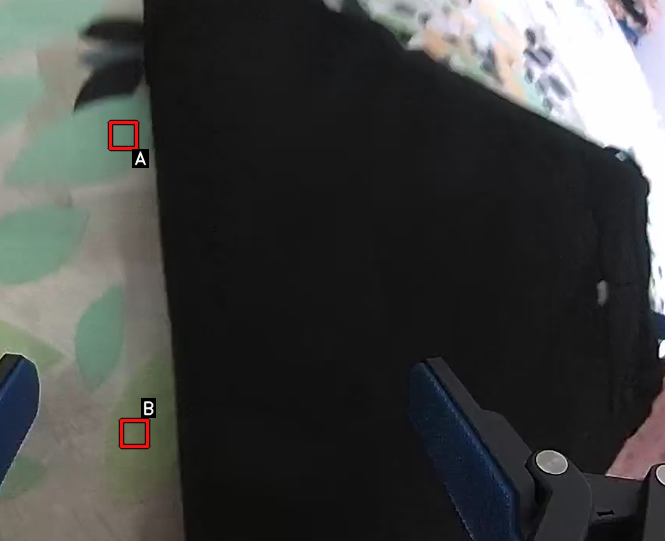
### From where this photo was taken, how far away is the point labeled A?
The depth is 0.145 m.

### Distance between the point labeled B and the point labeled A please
approx 0.098 m

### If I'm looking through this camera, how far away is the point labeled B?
It's about 0.126 m away.

